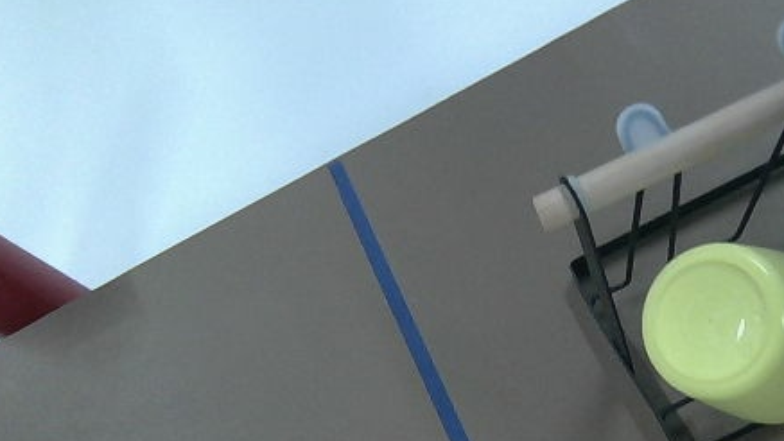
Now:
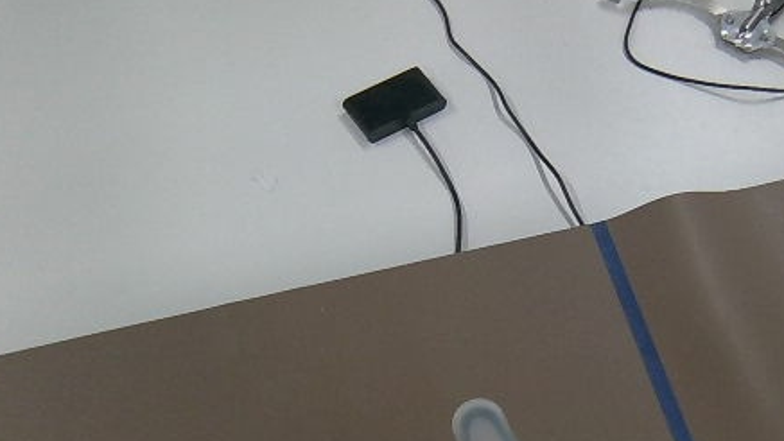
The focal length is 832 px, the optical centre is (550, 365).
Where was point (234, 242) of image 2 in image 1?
[503, 32]
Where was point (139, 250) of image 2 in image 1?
[426, 61]
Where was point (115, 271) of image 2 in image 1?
[414, 83]
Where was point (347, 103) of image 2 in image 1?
out of view
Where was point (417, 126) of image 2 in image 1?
out of view
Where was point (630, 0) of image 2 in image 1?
out of view
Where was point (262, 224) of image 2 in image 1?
[522, 10]
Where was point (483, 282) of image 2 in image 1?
out of view
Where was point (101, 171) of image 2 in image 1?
[368, 8]
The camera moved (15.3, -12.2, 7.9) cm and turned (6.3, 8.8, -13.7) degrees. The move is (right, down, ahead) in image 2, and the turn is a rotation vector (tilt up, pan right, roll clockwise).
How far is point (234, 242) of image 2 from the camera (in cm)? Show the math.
In image 1: (503, 32)
Lens distortion: small
Corrected for the turn = (503, 32) rotated by (-6.3, -8.8, 13.7) degrees = (446, 113)
Shift in x = 446 - 234 = 212 px
Pixels from centre = 446 - 550 = -104 px
Depth = (focal length * move right - pixels from centre * move ahead) / shift = (832 * 15.3 - (-104) * 7.9) / 212 = (12729.6 - (-821.6)) / 212 = 13551.2 / 212 = 63.9 cm
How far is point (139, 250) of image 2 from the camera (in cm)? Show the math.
In image 1: (426, 61)
Lens distortion: small
Corrected for the turn = (426, 61) rotated by (-6.3, -8.8, 13.7) degrees = (365, 118)
Shift in x = 365 - 139 = 226 px
Pixels from centre = 365 - 550 = -185 px
Depth = (focal length * move right - pixels from centre * move ahead) / shift = (832 * 15.3 - (-185) * 7.9) / 226 = (12729.6 - (-1461.5)) / 226 = 14191.1 / 226 = 62.8 cm
